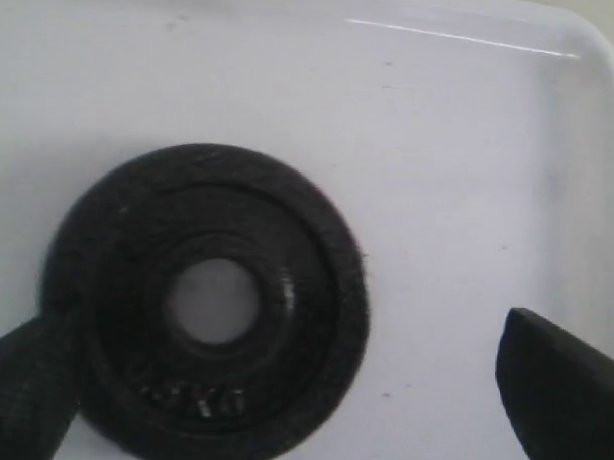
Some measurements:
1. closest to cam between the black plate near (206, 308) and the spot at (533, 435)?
the spot at (533, 435)
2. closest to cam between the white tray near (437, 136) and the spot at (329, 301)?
the spot at (329, 301)
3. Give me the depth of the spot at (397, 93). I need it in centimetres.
about 16.4 cm
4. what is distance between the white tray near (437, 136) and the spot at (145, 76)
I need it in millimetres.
about 96 mm
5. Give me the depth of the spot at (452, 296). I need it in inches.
about 6.6 in
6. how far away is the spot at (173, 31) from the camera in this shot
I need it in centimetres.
about 14.8 cm
